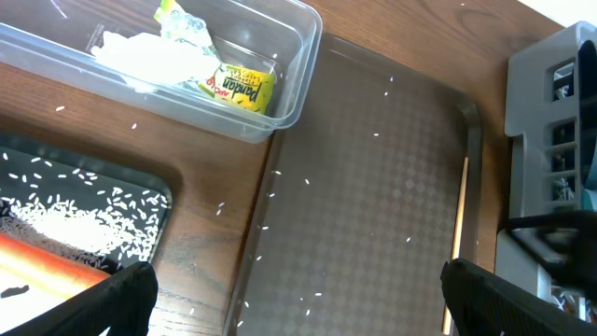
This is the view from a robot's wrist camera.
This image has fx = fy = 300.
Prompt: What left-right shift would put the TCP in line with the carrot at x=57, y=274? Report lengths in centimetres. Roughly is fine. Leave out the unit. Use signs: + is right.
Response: -20

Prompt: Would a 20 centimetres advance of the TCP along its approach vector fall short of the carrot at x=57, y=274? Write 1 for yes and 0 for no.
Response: 0

